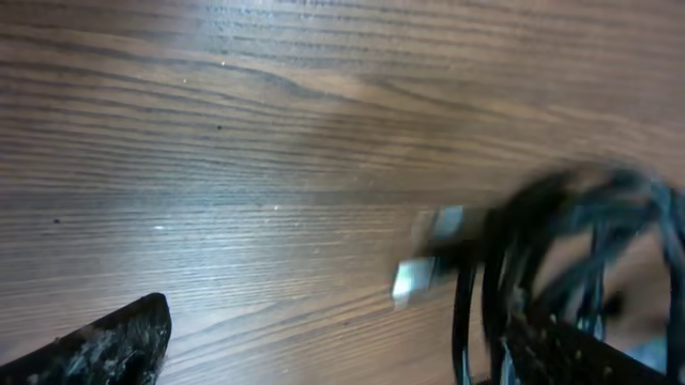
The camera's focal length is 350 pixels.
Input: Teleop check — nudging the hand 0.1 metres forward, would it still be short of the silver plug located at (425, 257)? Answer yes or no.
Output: yes
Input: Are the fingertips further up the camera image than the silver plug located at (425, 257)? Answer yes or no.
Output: No.
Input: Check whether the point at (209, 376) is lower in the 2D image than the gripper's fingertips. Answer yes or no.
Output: Yes.
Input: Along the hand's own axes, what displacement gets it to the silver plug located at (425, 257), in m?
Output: Move 0.069 metres right, 0.104 metres down and 0.167 metres forward.
